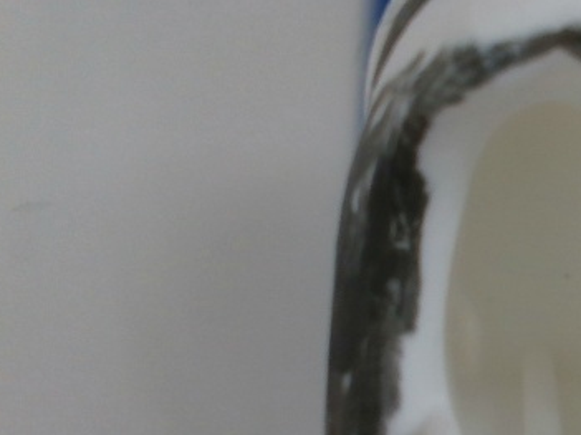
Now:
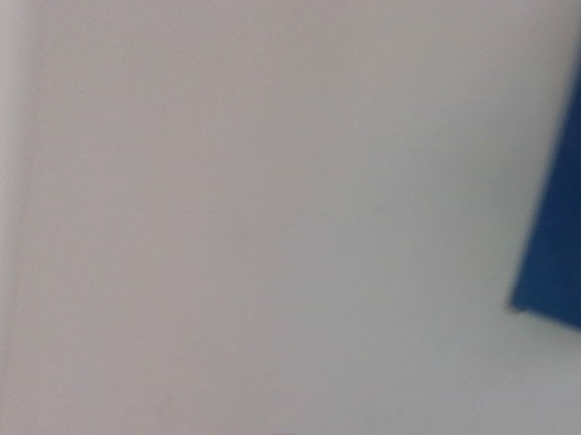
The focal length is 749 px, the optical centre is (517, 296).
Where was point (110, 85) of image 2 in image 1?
out of view
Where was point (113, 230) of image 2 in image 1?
out of view
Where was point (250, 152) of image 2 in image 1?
out of view
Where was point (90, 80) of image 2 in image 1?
out of view
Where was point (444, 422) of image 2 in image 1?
out of view
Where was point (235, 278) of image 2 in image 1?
out of view
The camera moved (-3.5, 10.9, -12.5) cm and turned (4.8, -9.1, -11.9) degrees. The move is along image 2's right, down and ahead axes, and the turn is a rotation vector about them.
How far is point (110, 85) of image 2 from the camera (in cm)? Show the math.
Match in image 1: out of view, so can't triangulate
Depth ≈ 39.2 cm
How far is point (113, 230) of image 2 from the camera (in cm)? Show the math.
Match in image 1: out of view, so can't triangulate
Depth ≈ 39.6 cm
